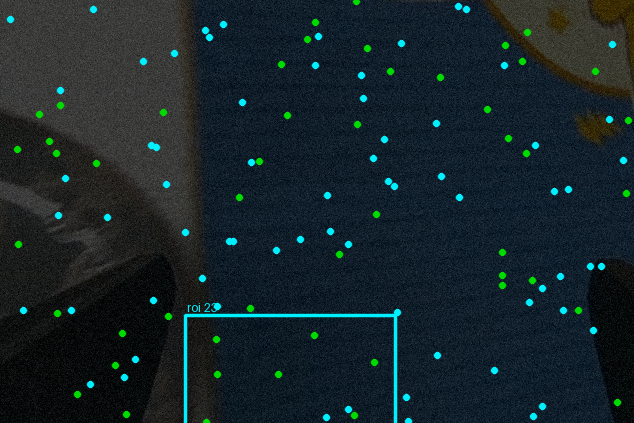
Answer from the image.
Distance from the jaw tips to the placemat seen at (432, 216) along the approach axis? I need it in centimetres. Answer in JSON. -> {"value_cm": 14.5}
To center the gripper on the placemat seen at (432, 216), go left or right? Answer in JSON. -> {"value": "right"}
